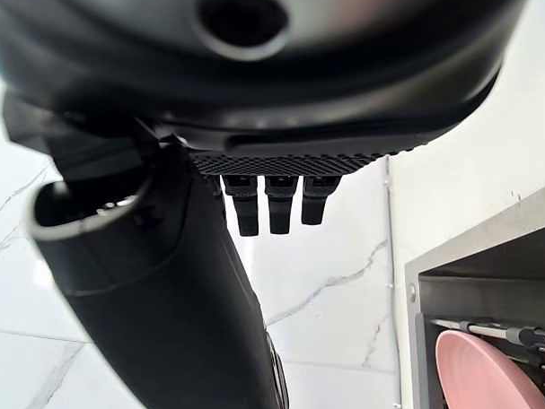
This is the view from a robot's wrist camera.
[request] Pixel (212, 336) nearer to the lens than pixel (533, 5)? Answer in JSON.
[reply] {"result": true}
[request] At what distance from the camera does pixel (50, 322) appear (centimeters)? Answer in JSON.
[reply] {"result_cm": 48.0}
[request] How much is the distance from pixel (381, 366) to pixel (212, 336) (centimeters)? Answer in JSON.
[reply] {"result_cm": 52.0}
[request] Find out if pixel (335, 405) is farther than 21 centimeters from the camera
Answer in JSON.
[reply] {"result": true}
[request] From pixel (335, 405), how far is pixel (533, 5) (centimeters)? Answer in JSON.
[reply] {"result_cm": 55.0}
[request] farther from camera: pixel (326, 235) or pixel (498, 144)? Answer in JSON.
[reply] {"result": "pixel (326, 235)"}
